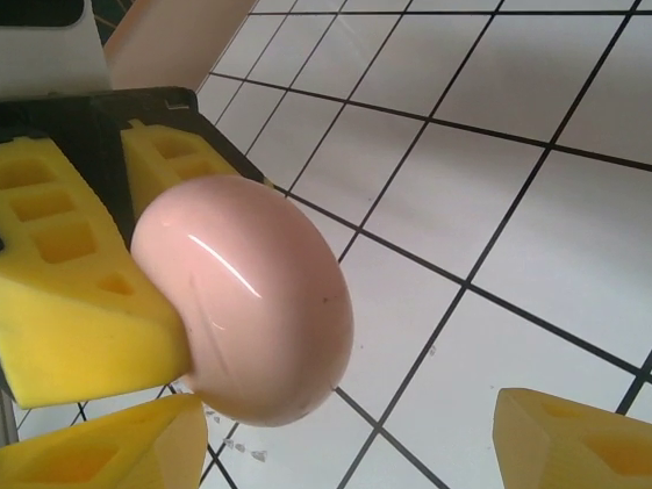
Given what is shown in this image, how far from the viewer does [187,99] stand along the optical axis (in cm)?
15.6

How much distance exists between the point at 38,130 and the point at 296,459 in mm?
251

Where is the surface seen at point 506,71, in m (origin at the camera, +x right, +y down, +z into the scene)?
(0.128, -0.123, 0.322)

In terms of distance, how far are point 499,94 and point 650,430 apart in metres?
0.291

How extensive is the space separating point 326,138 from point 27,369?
357mm

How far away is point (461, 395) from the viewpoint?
0.248 m

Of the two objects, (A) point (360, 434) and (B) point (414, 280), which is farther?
(B) point (414, 280)

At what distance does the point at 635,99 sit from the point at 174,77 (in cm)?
60.0

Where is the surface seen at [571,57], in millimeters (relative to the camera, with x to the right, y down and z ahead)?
(161, -123, 294)

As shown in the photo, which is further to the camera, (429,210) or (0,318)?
(429,210)

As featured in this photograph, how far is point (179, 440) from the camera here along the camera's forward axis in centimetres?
8.0

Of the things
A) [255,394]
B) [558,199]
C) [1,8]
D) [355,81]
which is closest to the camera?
[255,394]

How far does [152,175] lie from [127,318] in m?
0.044

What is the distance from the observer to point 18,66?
0.120 m

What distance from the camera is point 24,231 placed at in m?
0.087

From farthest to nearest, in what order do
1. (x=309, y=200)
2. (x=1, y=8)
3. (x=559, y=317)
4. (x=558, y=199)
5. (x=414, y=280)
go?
(x=309, y=200)
(x=414, y=280)
(x=558, y=199)
(x=559, y=317)
(x=1, y=8)

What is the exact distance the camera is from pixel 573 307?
0.760 feet

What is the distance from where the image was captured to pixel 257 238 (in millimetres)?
71

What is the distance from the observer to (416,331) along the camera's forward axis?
0.282 metres

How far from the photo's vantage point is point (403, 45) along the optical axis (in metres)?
0.405

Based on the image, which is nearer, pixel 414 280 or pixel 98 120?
pixel 98 120

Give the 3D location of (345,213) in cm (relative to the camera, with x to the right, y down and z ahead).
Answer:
(1.6, -2.5, 36.2)

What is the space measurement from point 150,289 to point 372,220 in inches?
10.54
